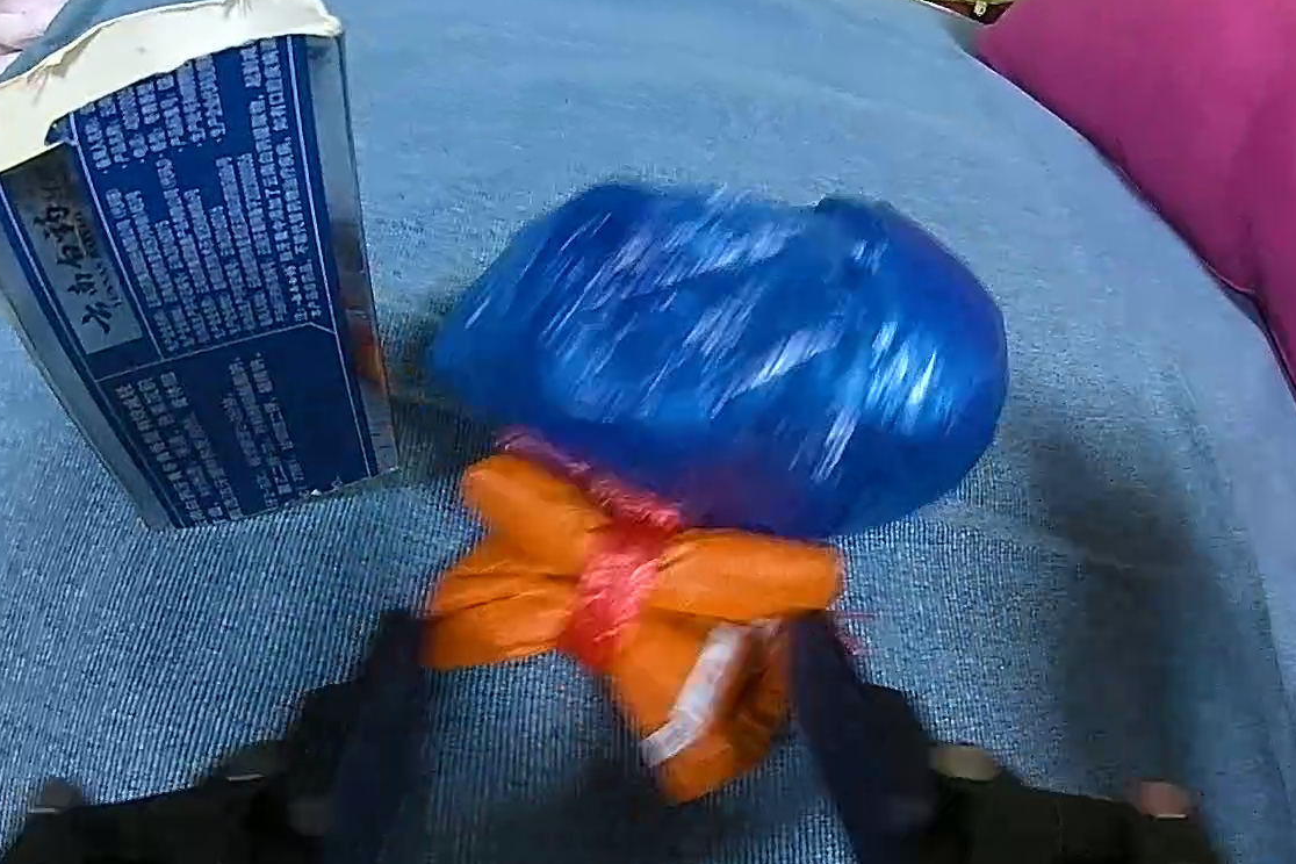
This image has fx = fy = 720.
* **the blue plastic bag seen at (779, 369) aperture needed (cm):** 5.0
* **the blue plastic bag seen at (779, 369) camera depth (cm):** 9.4
